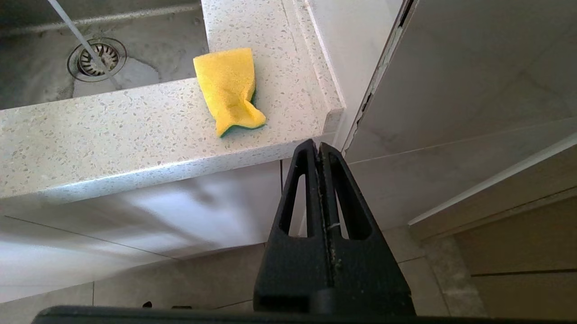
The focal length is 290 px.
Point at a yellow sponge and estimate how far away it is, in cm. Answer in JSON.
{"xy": [225, 68], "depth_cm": 28.1}
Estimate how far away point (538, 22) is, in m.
0.185
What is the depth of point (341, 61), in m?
0.252
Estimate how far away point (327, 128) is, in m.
0.279
